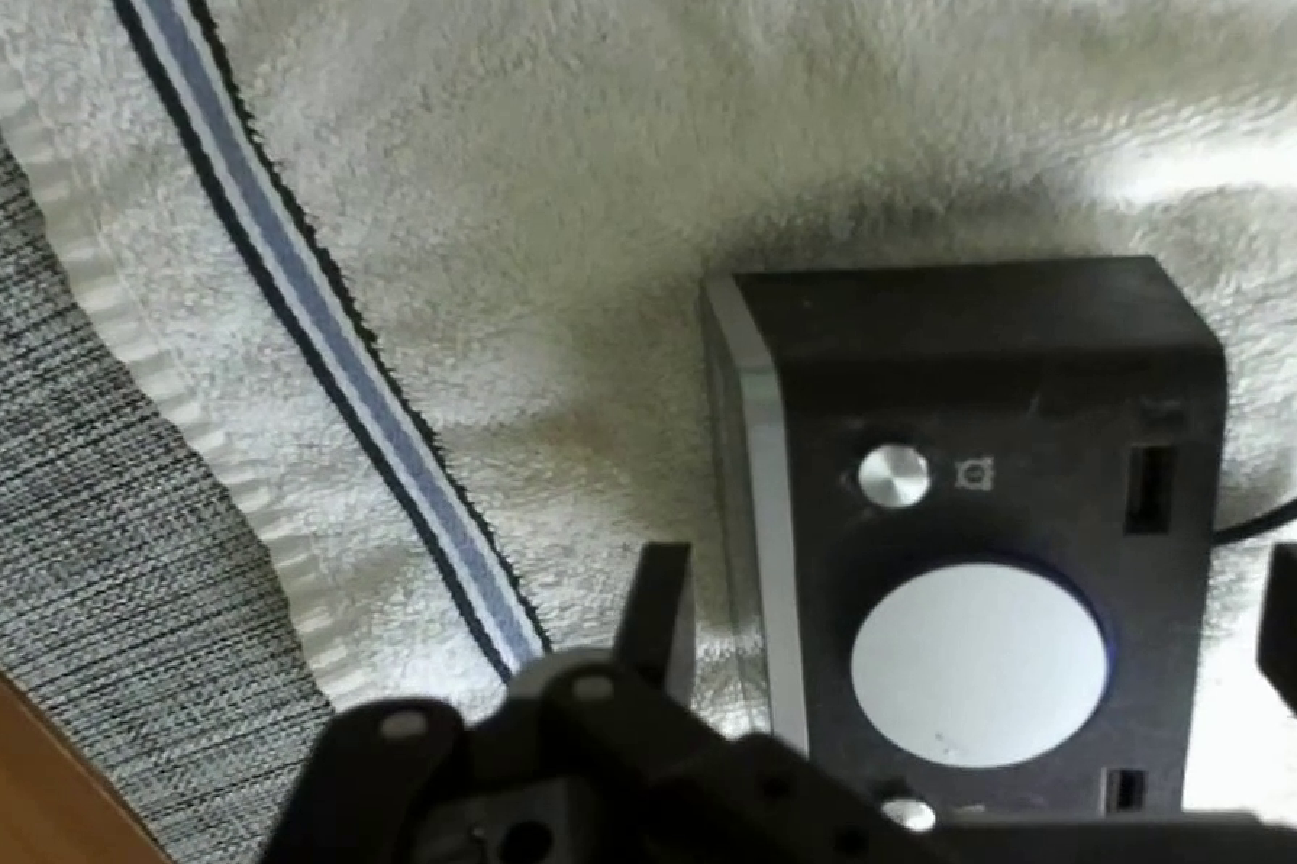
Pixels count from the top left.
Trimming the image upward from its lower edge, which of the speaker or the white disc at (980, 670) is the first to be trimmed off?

the white disc

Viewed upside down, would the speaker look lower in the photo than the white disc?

yes

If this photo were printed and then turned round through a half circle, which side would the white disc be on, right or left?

left

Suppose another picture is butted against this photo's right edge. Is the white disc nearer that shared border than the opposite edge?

yes

